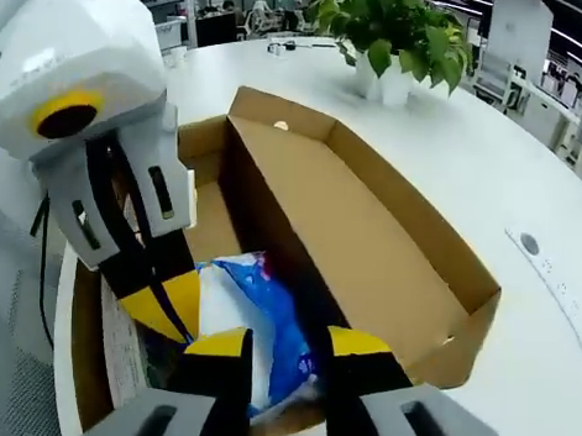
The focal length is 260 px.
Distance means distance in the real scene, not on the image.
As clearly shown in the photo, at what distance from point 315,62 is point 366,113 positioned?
47.6 centimetres

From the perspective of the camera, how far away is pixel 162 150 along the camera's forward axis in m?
0.110

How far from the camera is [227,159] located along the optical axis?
301 mm

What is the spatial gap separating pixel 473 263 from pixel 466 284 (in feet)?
0.066

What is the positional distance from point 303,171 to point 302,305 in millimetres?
128

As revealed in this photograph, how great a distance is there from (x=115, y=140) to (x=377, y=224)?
8.31 inches

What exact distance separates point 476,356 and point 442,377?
0.061 ft

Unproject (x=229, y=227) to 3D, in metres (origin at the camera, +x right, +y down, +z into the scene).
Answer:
(-0.066, 0.011, 0.274)

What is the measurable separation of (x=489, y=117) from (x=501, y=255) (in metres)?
0.581

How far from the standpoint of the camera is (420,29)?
0.359m

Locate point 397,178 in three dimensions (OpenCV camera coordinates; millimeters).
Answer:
(115, -42, 263)

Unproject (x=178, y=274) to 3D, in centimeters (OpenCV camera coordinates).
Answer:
(-5.7, 2.9, 12.2)

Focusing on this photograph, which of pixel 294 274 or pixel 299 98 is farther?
pixel 299 98

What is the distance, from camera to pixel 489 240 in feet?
0.867

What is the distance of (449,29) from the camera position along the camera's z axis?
14.03 inches

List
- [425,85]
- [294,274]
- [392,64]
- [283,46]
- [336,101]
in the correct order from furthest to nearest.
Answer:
[283,46] > [425,85] > [336,101] > [392,64] > [294,274]

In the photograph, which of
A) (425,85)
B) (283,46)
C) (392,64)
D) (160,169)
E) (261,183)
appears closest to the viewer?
(160,169)

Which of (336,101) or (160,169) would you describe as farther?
(336,101)

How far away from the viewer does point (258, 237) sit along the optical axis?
0.233 meters

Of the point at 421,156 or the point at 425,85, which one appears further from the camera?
the point at 425,85

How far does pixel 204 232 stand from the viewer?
26.8 centimetres

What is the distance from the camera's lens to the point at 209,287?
0.555 ft

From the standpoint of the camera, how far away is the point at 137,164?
10.6 cm
